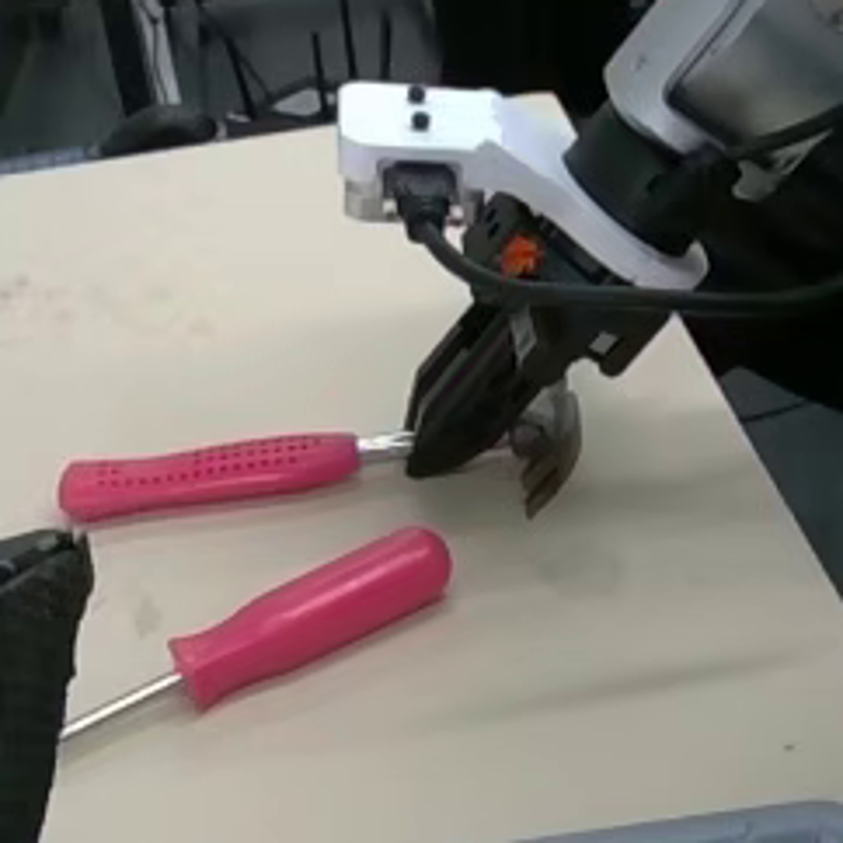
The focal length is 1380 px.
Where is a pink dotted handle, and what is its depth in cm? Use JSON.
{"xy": [395, 576], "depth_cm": 40.6}
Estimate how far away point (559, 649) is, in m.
0.397
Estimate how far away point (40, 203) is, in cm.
71.3
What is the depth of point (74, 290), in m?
0.624
